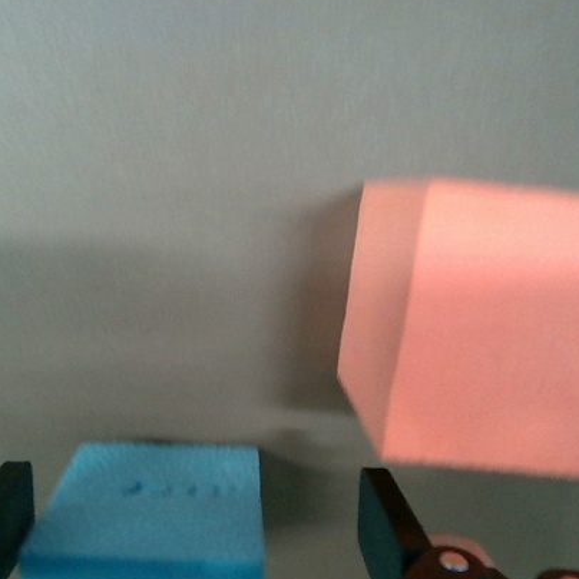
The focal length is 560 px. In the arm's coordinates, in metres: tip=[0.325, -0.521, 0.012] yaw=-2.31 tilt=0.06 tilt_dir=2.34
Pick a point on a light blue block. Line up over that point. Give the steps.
Light blue block: at (145, 522)
Going straight down, the gripper lands at: (197, 495)
Offset right in the picture ≈ -0.012 m
Offset up in the picture ≈ 0.004 m
Picture right, in the arm's axes = (cos(yaw), sin(yaw)) = (cos(-2.31), sin(-2.31)) = (-0.674, -0.739)
Picture up, in the arm's axes = (-sin(yaw), cos(yaw)) = (0.739, -0.674)
Move = offset right × picture right + offset up × picture up = -0.012 × (-0.674, -0.739) + 0.004 × (0.739, -0.674) = (0.011, 0.006) m
New position = tip + move = (0.325, -0.521) + (0.011, 0.006) = (0.336, -0.515) m
Distance to move = √(0.011² + 0.006²) = 0.013 m
Lined up already (within 0.02 m)? 0.013 < 0.02, so yes
